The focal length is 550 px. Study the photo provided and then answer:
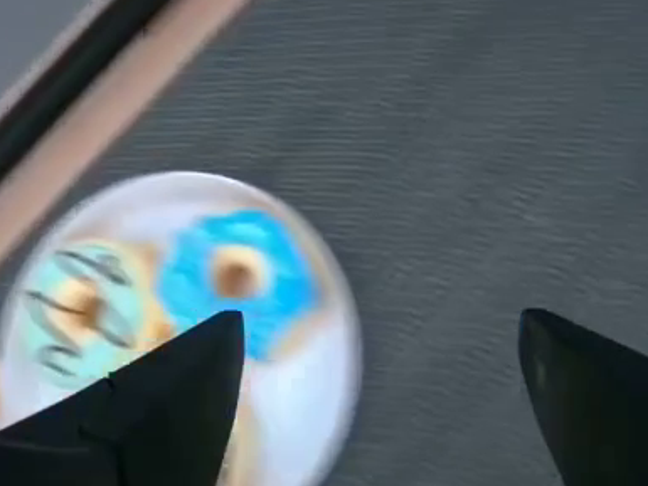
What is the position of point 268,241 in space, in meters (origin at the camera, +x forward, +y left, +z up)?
(0.289, 0.029, 0.001)

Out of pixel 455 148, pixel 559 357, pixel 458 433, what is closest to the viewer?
pixel 559 357

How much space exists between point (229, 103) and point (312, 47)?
58 mm

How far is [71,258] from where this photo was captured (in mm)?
300

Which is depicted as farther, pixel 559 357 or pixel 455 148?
pixel 455 148

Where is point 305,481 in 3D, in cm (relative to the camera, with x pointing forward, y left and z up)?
(26.9, 0.9, -11.8)

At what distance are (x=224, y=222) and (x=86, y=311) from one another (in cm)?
8.6

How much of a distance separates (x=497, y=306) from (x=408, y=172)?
0.279 feet

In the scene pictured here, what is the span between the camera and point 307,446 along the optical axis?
0.274 meters

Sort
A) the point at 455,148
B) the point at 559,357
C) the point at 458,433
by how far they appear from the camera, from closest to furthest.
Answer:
1. the point at 559,357
2. the point at 458,433
3. the point at 455,148

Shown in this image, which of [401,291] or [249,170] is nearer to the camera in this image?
[401,291]

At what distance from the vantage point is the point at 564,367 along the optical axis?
86 millimetres

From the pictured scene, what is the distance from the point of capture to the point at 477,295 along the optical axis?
27.8 centimetres

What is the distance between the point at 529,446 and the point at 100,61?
0.330 m

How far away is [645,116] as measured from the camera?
0.909 ft

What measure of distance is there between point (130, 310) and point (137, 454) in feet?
0.759

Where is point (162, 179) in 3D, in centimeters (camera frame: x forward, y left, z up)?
(30.2, 8.9, 3.5)

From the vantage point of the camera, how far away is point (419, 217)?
11.43 inches

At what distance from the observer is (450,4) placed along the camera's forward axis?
30.8cm

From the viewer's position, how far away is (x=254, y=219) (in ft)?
0.939

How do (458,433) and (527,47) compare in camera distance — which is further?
(527,47)

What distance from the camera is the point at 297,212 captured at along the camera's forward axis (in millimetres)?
303

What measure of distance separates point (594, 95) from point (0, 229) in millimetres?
354
